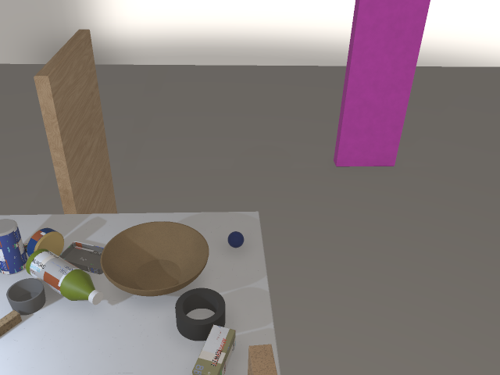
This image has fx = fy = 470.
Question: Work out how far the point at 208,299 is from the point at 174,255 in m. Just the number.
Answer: 0.196

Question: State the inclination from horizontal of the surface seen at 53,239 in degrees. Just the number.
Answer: 90

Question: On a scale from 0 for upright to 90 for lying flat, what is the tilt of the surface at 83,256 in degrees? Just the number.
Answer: 90

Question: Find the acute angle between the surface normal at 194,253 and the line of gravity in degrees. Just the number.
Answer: 42

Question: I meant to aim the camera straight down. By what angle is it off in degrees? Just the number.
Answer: 58

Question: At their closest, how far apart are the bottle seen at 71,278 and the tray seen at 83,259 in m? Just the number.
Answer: 0.013

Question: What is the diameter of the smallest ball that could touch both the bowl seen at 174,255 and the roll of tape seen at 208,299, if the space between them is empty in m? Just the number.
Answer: 0.012

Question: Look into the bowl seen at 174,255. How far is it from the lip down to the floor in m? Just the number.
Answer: 0.068

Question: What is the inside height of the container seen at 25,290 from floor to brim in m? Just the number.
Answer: 0.037

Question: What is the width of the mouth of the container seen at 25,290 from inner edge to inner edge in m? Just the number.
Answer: 0.068

